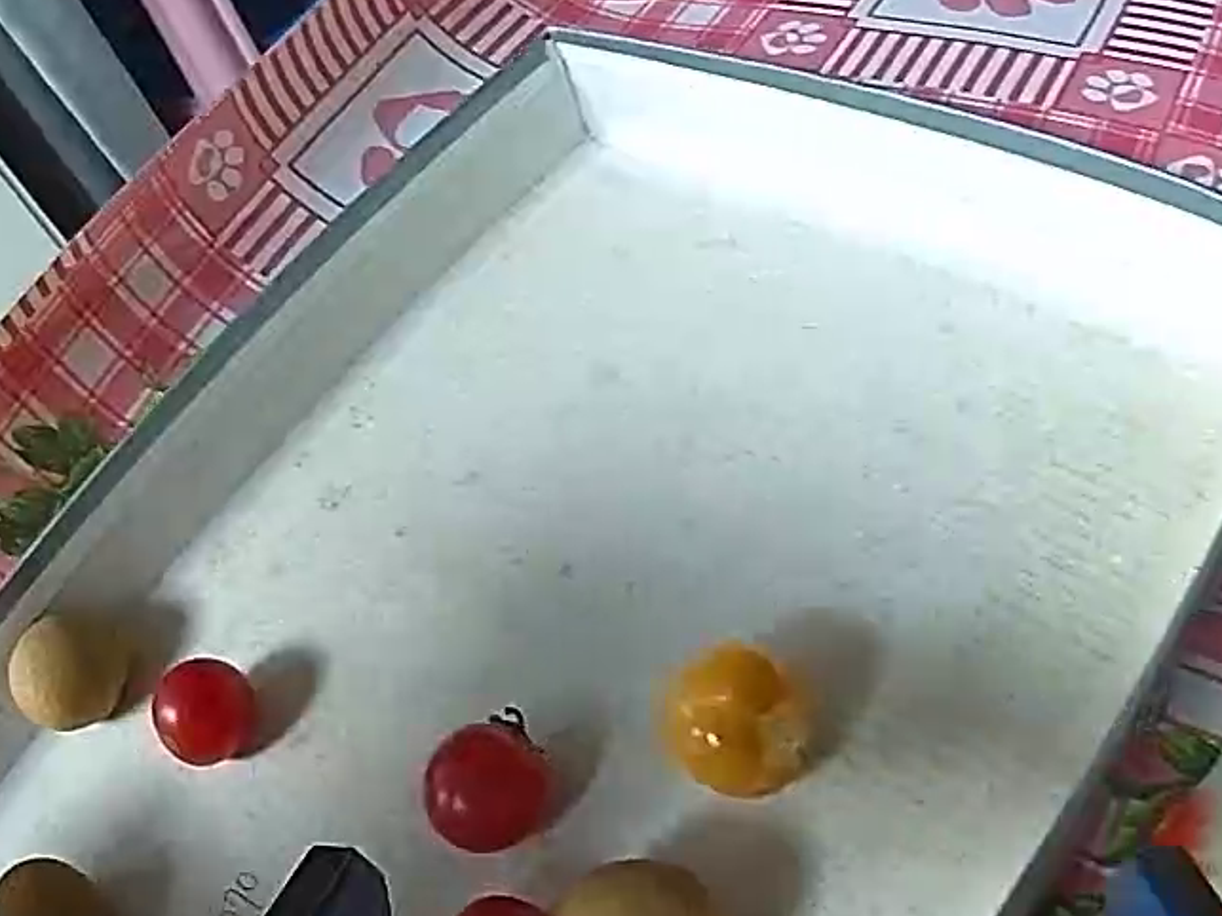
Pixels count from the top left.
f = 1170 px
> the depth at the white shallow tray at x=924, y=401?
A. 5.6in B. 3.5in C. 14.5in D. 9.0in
D
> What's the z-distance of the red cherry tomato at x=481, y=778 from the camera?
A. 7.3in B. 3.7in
A
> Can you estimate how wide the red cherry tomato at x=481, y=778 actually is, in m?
0.022m
